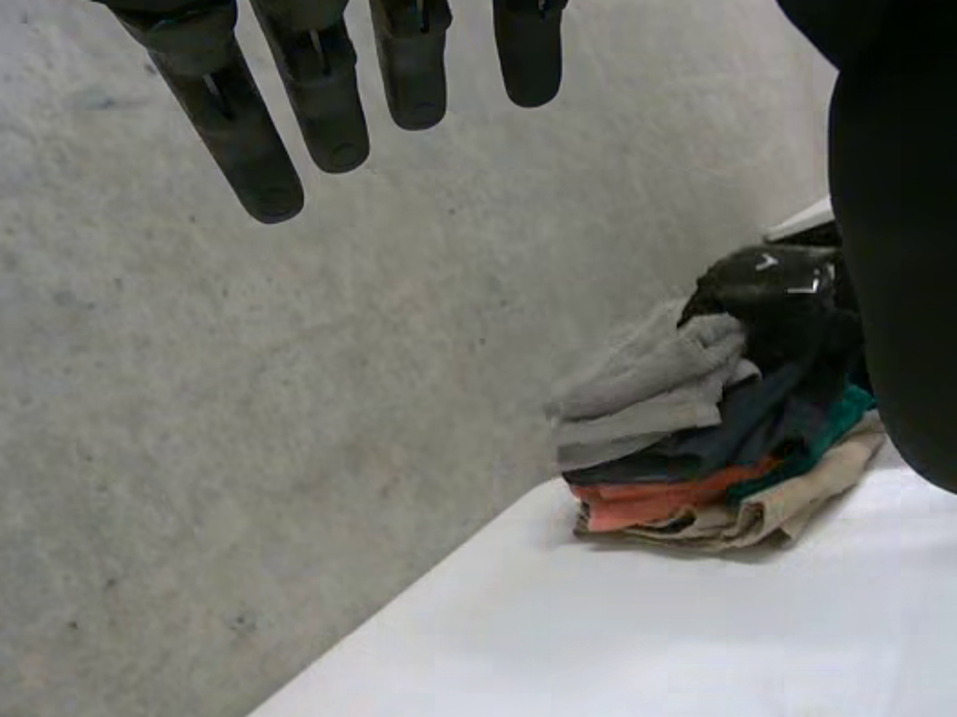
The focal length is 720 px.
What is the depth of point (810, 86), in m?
2.191
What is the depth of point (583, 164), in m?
1.208
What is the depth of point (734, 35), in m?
1.800
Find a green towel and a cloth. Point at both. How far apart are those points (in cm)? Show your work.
Green towel: pixel (848, 410), depth: about 62.7 cm
Cloth: pixel (657, 377), depth: about 56.7 cm
Gap in the image plane: about 18.0 cm
Depth gap = 62.7 - 56.7 = 6.0 cm
Total distance = sqrt(gap in the image plane^2 + depth gap^2) = sqrt(18.0^2 + 6.0^2) = 19.0 cm
